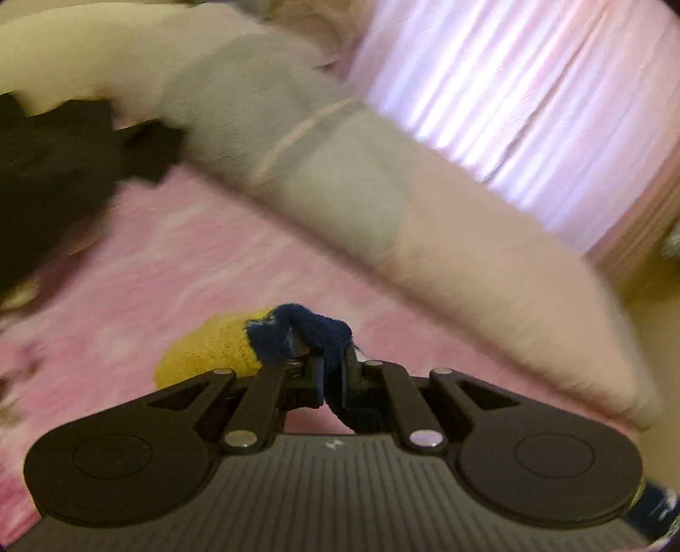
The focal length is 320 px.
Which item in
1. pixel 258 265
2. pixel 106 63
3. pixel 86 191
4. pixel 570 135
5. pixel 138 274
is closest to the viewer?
pixel 86 191

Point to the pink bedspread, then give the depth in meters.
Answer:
[179,272], 0.383 meters

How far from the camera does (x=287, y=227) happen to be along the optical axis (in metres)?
0.522

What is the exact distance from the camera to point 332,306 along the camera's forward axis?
45.3 centimetres

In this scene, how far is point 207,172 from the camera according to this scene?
53.0 cm

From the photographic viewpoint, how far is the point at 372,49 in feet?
4.402

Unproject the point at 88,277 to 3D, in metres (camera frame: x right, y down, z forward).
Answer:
(-0.308, 0.005, 0.317)

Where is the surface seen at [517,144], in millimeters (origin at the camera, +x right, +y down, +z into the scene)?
(936, -644, 1295)

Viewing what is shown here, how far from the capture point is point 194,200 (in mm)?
475

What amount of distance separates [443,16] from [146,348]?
1.702m

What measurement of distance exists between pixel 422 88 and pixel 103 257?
5.140ft

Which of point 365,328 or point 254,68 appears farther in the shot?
point 254,68

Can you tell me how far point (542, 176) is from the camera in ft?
4.290

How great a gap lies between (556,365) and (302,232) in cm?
59.3

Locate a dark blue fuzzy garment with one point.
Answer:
[298,331]

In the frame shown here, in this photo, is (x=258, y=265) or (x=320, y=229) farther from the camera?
(x=320, y=229)

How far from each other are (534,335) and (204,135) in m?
0.767

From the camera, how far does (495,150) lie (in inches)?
53.87

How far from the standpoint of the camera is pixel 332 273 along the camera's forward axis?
496 mm
